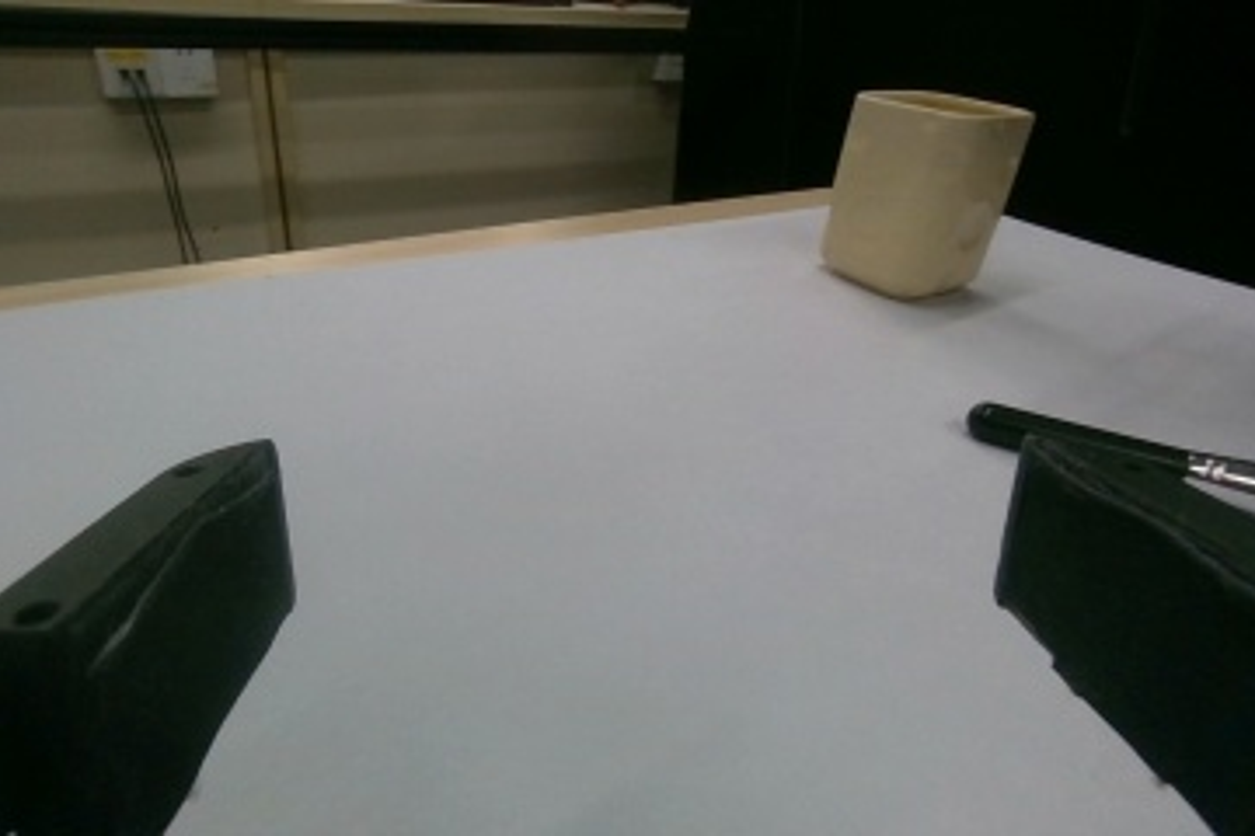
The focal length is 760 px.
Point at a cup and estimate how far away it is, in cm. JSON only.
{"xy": [925, 193], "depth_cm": 42.3}
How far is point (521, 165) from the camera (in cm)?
170.5
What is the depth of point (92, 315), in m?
0.367
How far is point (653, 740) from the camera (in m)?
0.189
